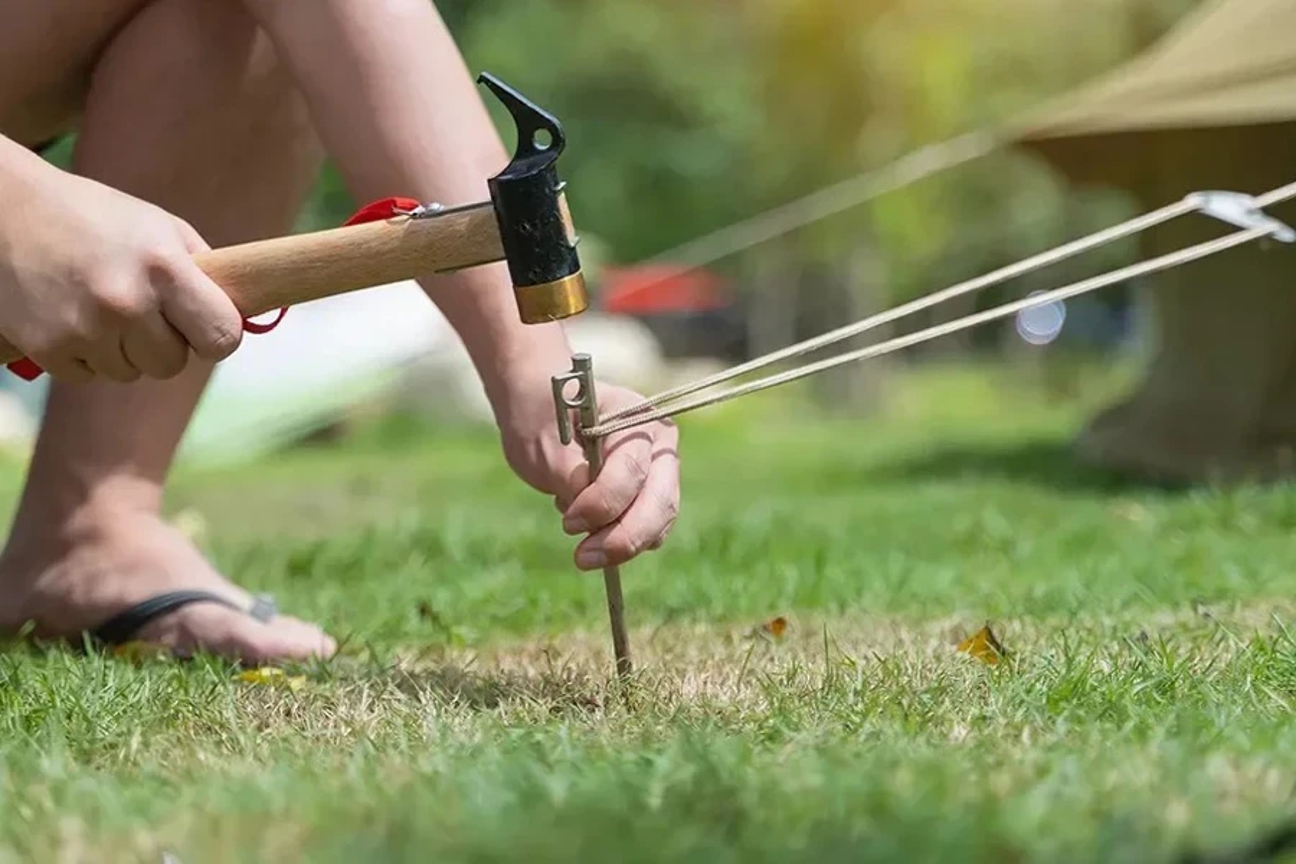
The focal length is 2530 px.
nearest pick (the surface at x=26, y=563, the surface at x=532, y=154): surface at x=532, y=154
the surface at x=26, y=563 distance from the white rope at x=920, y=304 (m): 0.6
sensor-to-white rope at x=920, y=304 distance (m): 1.3
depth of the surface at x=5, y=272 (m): 1.2
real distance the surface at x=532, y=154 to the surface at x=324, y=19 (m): 0.2
